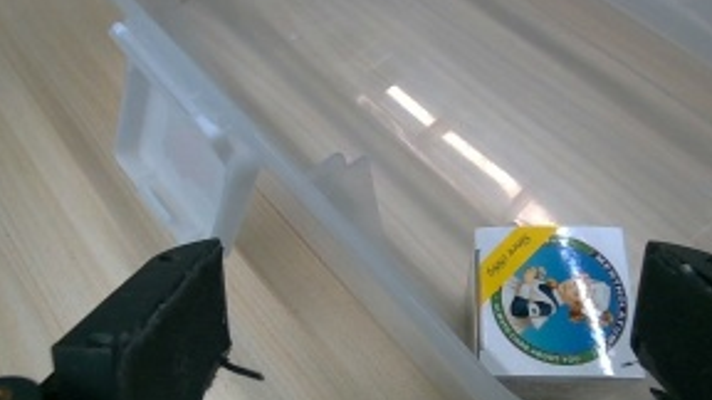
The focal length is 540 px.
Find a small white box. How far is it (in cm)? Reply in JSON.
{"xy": [555, 302], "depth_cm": 15.1}
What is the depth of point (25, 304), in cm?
24.2
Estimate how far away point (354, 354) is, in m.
0.22
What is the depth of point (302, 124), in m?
0.27
